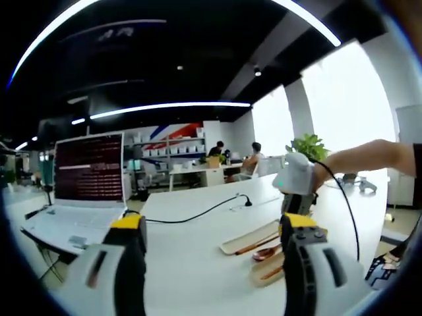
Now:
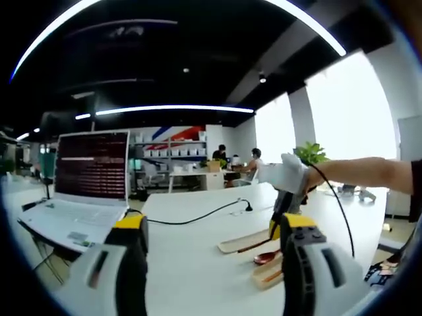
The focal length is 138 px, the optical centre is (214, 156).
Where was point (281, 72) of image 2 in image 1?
[276, 64]
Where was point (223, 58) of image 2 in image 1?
[217, 54]
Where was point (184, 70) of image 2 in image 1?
[178, 67]
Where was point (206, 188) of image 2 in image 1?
[206, 184]
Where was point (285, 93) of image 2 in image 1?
[281, 86]
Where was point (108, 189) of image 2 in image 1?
[105, 192]
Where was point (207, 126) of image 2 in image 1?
[204, 122]
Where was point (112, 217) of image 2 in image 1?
[110, 219]
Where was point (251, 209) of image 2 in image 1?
[250, 204]
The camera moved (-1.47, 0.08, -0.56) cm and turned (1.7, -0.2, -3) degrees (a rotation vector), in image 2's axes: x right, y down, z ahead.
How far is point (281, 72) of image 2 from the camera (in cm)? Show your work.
Match in image 1: (276, 64)
Lens distortion: too large to triangulate
Depth by eye ~ 225.0 cm
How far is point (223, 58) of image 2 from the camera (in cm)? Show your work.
Match in image 1: (217, 54)
Lens distortion: too large to triangulate
Depth by eye ~ 218.4 cm
